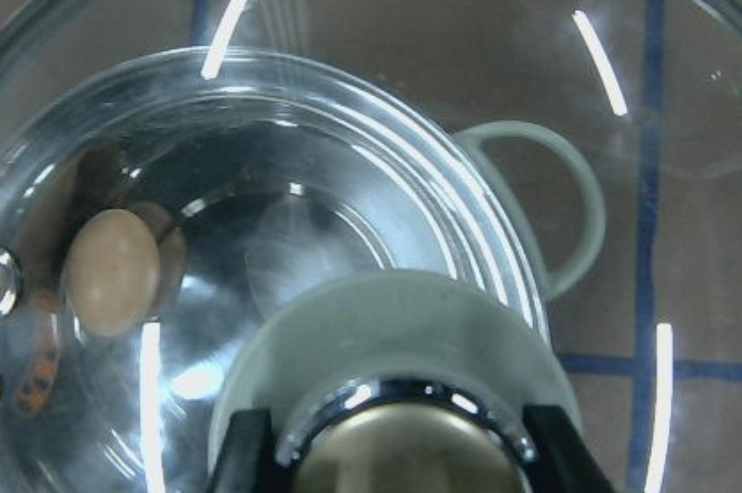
> to reach the egg at x=119, y=302 the gripper should move how much each direction in its frame
78 mm to the left, 5 mm up and 94 mm forward
